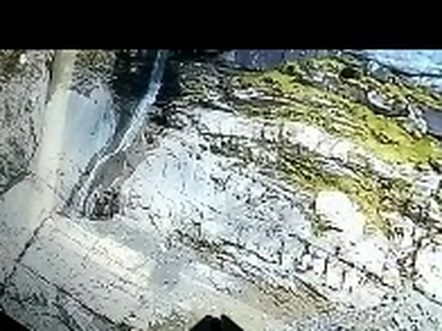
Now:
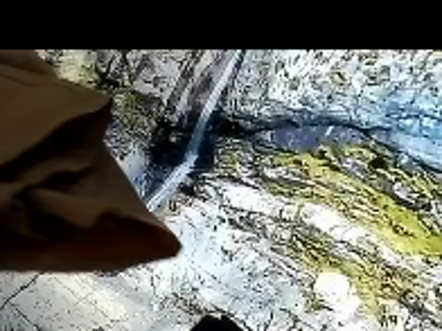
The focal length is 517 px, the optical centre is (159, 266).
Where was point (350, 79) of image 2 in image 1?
out of view
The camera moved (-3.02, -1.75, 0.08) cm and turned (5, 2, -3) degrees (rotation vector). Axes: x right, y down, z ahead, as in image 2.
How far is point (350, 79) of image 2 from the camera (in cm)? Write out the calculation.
Same point in image 1: out of view, so can't triangulate
Depth: about 40.4 cm
